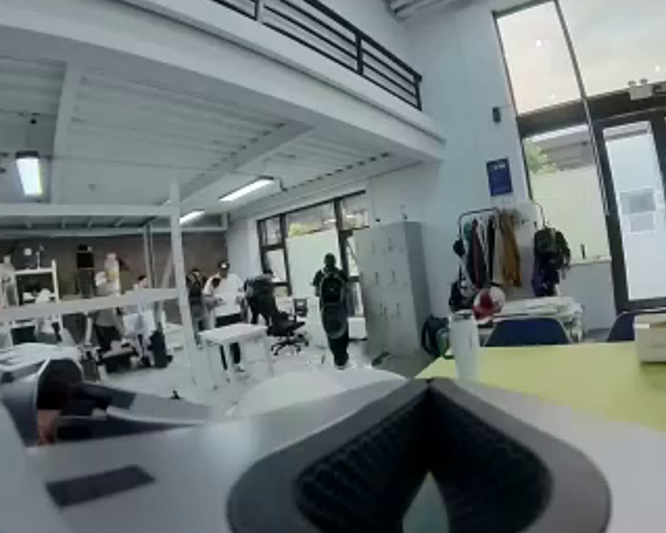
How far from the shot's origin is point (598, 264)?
2.56 metres

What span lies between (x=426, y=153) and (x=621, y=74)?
2772 mm

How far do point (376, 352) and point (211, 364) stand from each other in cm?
233.6

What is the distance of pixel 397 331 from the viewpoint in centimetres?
433.3

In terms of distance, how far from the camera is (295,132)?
3.04 meters

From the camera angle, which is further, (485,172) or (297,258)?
(297,258)

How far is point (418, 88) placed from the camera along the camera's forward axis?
4.11 metres

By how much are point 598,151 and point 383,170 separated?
308.2 centimetres

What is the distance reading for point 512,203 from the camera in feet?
11.04

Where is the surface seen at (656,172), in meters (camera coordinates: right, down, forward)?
(3.657, -1.040, 2.272)

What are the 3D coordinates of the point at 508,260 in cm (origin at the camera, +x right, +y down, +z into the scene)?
(183.8, -3.8, 299.0)

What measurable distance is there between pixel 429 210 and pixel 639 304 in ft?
10.12

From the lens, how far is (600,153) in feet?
8.89

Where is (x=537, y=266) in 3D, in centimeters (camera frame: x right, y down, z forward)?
(219.9, 4.3, 294.9)

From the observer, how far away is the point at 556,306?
229.5 cm

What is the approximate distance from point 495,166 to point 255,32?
10.083ft

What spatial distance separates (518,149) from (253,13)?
324.3cm

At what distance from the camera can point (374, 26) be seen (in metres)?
3.57

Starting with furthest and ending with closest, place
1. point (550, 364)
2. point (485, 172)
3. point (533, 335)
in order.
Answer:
point (485, 172)
point (533, 335)
point (550, 364)

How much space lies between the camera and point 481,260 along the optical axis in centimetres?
329.3

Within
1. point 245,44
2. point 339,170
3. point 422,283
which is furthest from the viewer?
point 339,170

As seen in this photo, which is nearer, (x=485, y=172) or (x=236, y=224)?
(x=485, y=172)

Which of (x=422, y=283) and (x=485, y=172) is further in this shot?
(x=422, y=283)
